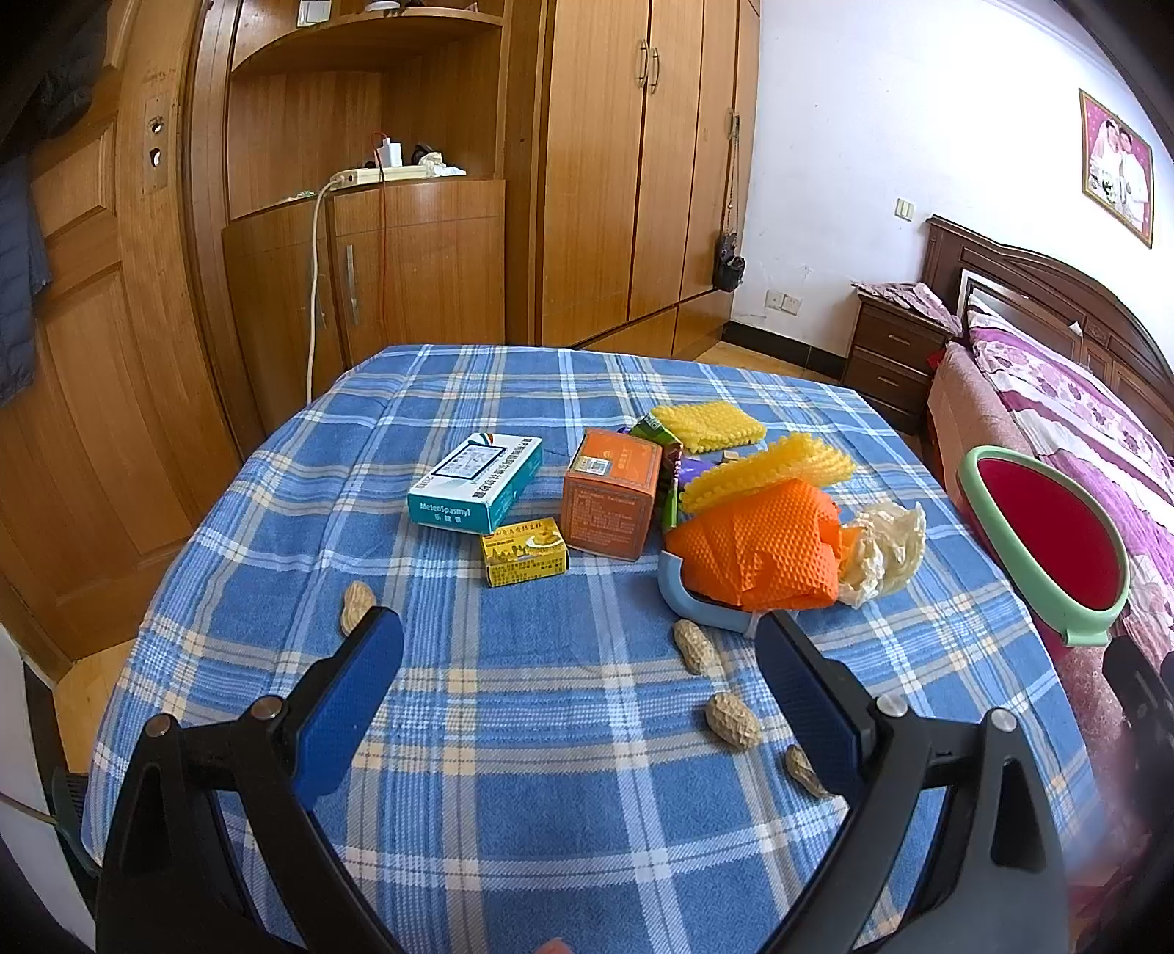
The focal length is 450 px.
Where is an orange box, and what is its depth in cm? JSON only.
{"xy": [609, 485], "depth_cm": 21.2}
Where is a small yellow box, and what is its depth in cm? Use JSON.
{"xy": [519, 551], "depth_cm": 21.8}
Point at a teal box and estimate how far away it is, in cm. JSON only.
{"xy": [470, 492], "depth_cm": 22.5}
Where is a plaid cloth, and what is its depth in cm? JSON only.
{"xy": [540, 783], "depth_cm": 14.3}
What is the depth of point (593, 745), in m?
0.157
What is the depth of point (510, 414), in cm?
35.7
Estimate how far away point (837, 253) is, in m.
1.684
